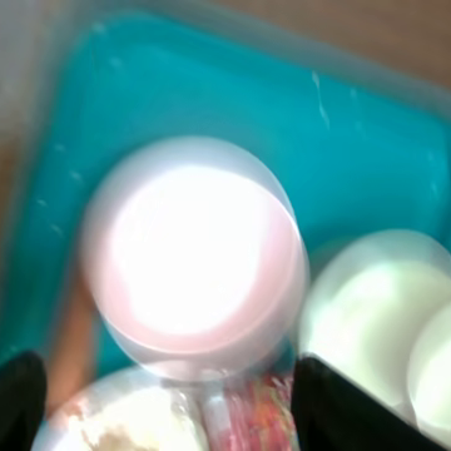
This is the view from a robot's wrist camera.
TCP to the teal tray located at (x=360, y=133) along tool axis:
21.1 centimeters
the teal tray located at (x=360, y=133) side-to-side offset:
Right 13.2 centimeters
